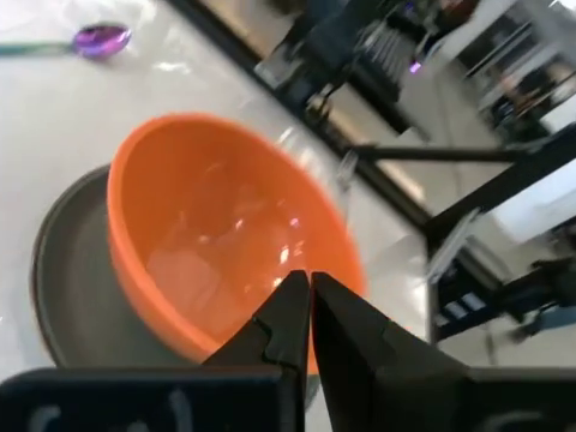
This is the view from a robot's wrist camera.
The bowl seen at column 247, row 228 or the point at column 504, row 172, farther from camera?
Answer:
The point at column 504, row 172 lies farther out.
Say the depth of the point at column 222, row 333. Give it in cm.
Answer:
31.4 centimetres.
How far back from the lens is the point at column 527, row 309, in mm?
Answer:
Around 769 millimetres.
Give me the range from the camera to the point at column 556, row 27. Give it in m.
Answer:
Somewhere near 3.857 metres.
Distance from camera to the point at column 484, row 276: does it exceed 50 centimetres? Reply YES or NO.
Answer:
YES
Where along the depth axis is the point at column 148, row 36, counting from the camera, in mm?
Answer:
The depth is 522 millimetres.
